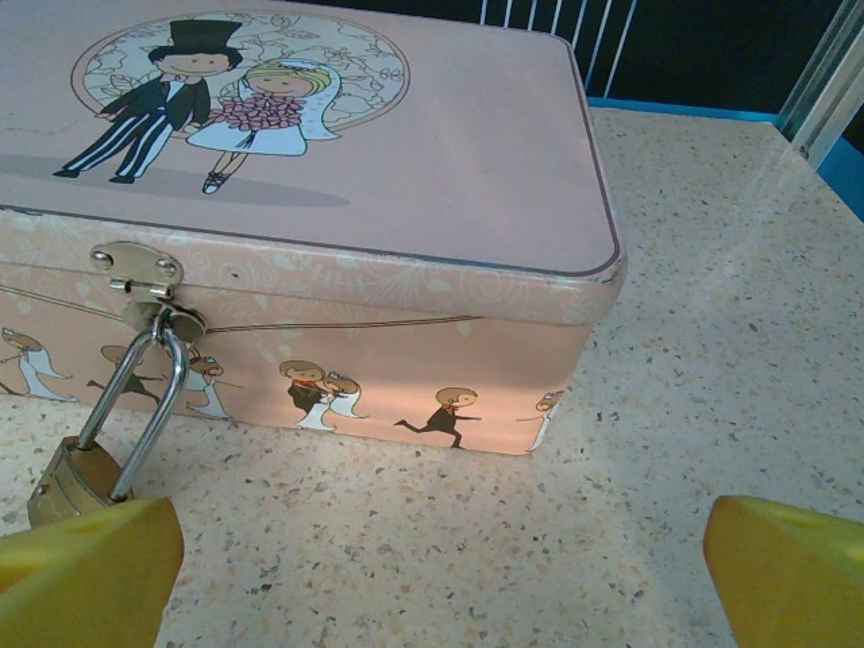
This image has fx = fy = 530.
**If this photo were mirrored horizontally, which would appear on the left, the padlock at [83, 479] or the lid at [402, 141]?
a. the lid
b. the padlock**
a.

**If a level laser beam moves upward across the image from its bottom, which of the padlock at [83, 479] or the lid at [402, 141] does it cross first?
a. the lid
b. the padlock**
b.

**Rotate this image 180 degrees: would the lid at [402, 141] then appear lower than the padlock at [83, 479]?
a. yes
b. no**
a.

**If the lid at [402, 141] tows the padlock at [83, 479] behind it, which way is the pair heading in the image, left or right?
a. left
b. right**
b.

